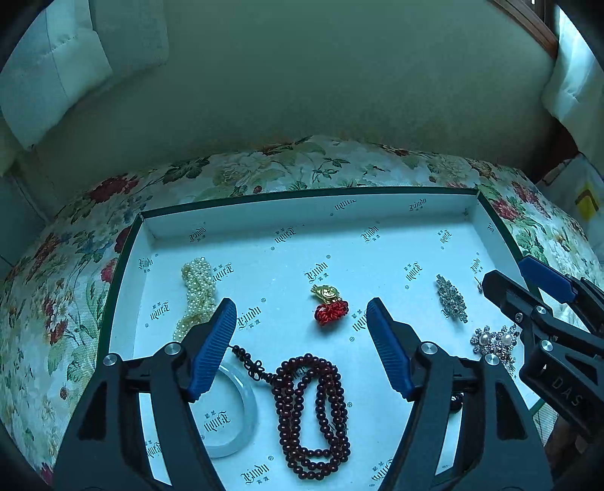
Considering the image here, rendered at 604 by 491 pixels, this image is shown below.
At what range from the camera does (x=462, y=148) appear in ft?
1.269

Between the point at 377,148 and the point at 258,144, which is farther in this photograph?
the point at 258,144

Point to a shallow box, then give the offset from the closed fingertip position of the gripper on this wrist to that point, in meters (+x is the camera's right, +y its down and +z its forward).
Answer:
[302,196], offset (0.001, -0.071, 0.047)

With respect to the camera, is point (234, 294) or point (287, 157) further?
point (287, 157)

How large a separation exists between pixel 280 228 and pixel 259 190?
6.1 cm

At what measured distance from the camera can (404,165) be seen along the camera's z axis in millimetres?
272

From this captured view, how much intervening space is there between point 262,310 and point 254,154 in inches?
8.72

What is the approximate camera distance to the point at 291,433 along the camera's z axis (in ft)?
0.318

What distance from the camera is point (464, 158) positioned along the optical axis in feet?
1.074

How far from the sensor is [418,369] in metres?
0.066

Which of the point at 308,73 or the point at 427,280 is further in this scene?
the point at 308,73

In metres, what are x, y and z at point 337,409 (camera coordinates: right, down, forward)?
(0.020, 0.092, 0.104)

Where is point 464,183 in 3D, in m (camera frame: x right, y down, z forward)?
(0.243, -0.090, 0.278)

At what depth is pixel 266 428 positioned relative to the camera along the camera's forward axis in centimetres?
10.5

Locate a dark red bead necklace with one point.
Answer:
[313,412]

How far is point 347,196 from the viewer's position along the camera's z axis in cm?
18.2

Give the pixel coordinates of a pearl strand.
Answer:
(196, 298)

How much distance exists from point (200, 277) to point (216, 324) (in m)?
0.066

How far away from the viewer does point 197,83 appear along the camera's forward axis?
0.254m

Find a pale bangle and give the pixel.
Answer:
[236,419]

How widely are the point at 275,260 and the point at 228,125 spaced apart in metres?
0.256

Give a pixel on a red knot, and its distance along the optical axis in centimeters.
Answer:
(330, 306), 14.3 centimeters
